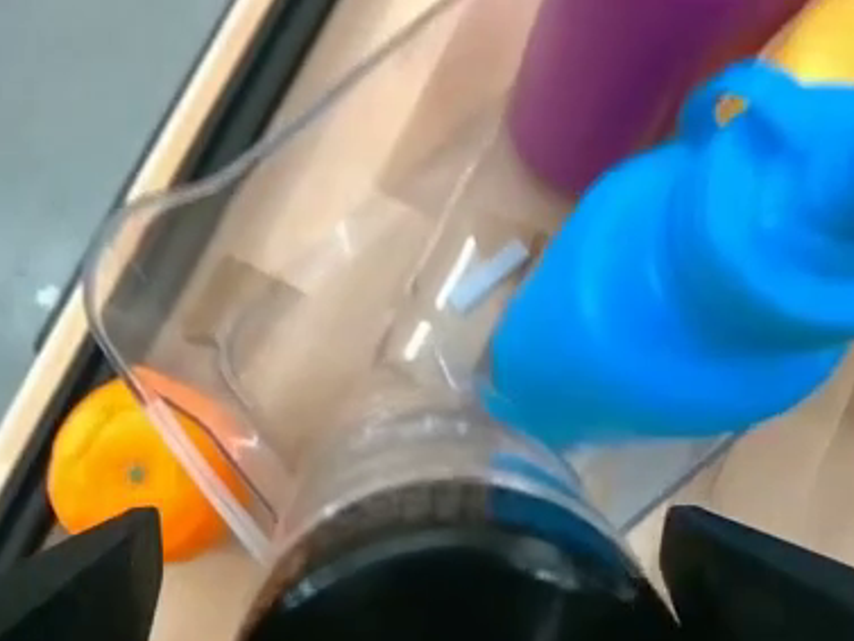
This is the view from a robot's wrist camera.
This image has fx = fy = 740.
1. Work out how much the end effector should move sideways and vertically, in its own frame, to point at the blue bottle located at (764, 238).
right 2.4 inches / up 1.6 inches
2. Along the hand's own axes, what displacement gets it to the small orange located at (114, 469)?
left 3.7 inches / down 2.1 inches / forward 5.4 inches
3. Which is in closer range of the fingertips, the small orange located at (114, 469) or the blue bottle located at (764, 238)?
blue bottle
